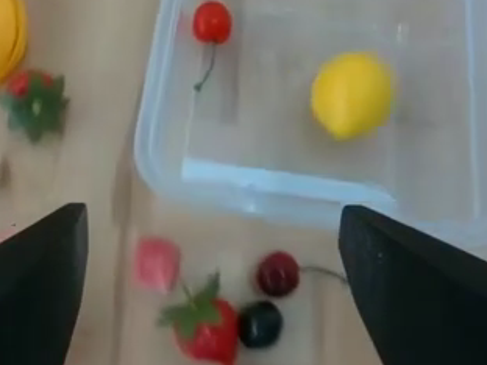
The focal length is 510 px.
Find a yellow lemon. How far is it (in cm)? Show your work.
Position in the image: (355, 94)
Opposite edges: (351, 52), (351, 138)
Size in the image = 138 - 52 = 86 px
True size ≈ 4.8 cm
Distance = focal length · true size / size in the image = 510 · 4.8 / 86 = 28.5 cm
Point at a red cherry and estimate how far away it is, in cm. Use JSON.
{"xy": [209, 21], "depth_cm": 29.0}
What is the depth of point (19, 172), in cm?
28.1
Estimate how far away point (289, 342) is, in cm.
26.0
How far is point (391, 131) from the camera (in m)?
0.299
